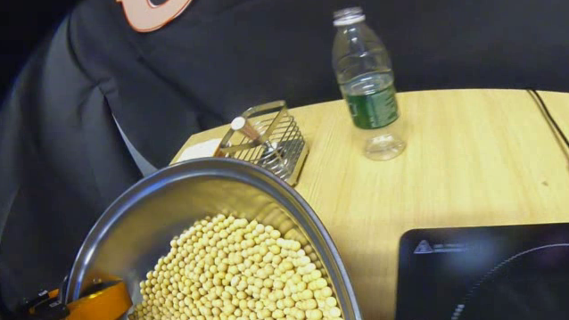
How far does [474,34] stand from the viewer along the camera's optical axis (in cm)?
34.9

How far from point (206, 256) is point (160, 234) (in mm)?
59

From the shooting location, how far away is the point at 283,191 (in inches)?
6.17

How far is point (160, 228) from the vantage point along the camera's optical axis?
0.240 m

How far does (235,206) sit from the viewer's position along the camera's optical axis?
214mm

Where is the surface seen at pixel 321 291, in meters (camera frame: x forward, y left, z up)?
(0.156, -0.019, -0.090)

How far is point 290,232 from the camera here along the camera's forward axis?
18.7cm

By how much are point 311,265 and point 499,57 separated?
0.478m

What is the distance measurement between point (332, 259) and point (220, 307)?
0.125 metres

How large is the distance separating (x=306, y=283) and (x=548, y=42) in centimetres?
53.3

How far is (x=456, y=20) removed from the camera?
0.345 m

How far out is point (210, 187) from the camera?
0.687 ft

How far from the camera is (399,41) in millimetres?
414

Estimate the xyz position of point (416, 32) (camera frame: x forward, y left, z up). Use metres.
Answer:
(0.389, -0.181, 0.248)

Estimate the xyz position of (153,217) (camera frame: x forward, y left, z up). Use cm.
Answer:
(23.5, 12.2, -4.7)

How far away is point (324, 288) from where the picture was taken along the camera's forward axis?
0.155 metres

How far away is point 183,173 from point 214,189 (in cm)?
3.0

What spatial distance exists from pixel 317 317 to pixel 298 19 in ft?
1.594
